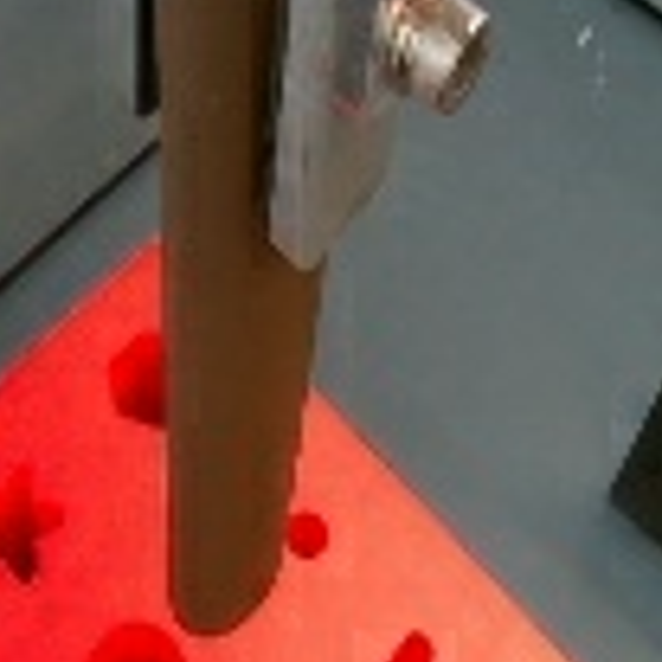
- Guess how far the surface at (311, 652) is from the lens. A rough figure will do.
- 14 inches
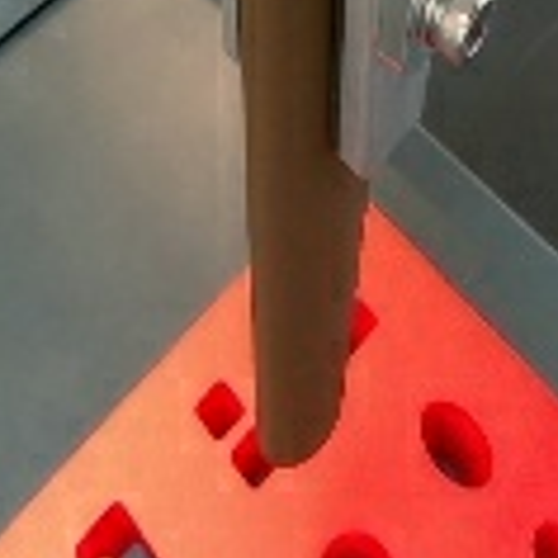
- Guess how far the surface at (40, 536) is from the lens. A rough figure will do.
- 13 inches
